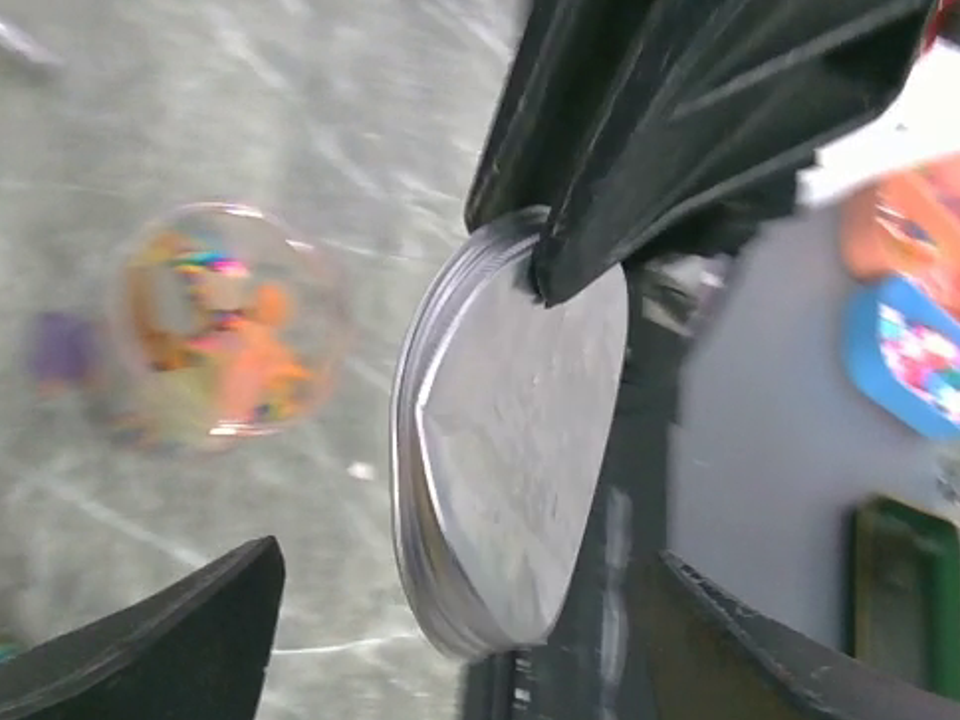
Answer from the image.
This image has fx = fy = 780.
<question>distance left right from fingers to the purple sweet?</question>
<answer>175 millimeters to the left.</answer>
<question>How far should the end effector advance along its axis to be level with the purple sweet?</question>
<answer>Approximately 162 millimeters.</answer>
